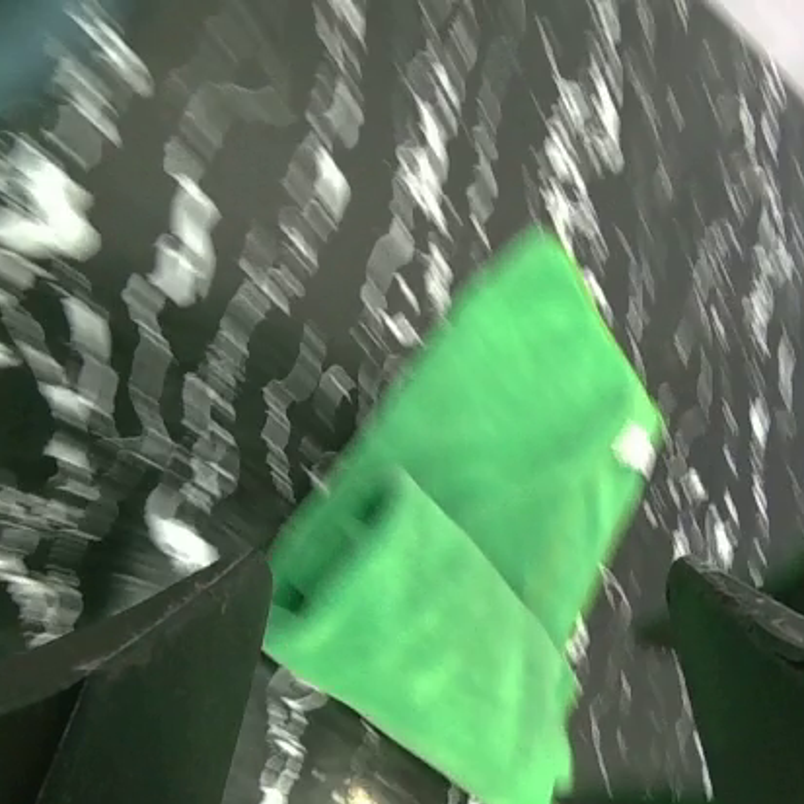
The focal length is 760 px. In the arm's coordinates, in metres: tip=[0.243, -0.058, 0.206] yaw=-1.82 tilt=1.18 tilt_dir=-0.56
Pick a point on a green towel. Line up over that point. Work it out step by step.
Green towel: at (438, 575)
Going straight down, the gripper lands at: (176, 602)
Gap right in the picture ~ 0.095 m
Gap up in the picture ~ 0.014 m
Picture right, in the arm's axes = (cos(yaw), sin(yaw)) = (cos(-1.82), sin(-1.82)) = (-0.247, -0.969)
Picture up, in the arm's axes = (-sin(yaw), cos(yaw)) = (0.969, -0.247)
Move = gap right * picture right + gap up * picture up = 0.095 * (-0.247, -0.969) + 0.014 * (0.969, -0.247) = (-0.010, -0.096) m
New position = tip + move = (0.243, -0.058) + (-0.010, -0.096) = (0.233, -0.154) m
Length of the move = sqrt((-0.010)**2 + (-0.096)**2) = 0.097 m
Already lined up (within 0.02 m)? 0.097 >= 0.02, so no
